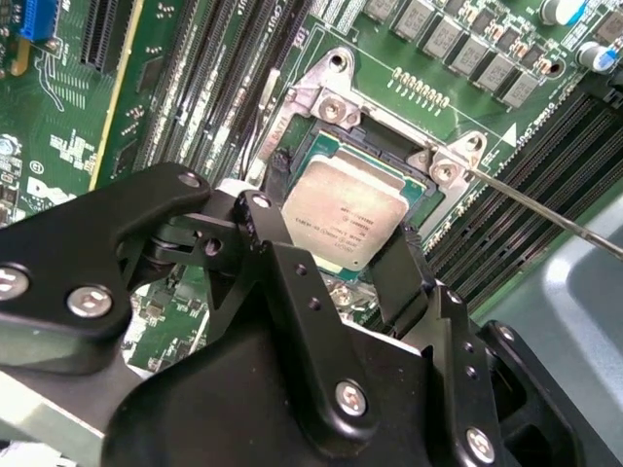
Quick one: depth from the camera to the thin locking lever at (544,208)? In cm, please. 14.6 cm
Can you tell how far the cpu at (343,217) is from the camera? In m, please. 0.145 m
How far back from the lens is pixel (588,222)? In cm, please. 15.5 cm
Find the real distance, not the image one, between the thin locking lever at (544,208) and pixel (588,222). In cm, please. 2.6 cm
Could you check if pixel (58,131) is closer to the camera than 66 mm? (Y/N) N
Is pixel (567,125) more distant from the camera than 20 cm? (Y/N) N
